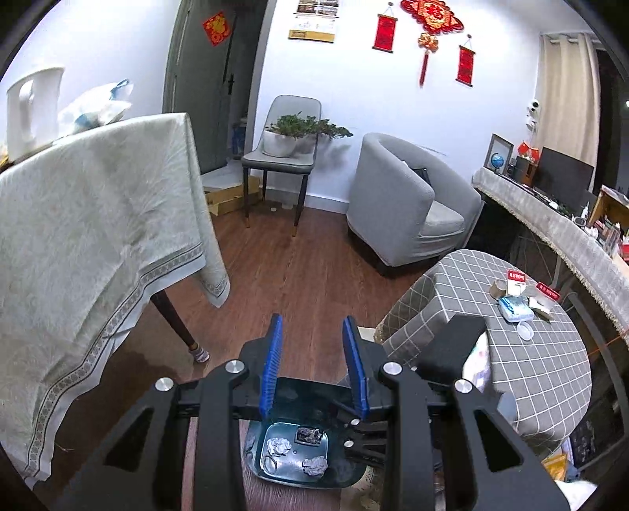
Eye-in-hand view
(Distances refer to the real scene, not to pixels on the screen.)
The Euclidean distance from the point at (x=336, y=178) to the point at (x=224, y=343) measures 1.38 m.
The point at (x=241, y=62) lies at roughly 1.90 m from the camera.
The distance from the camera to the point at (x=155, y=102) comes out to 1.33 m.
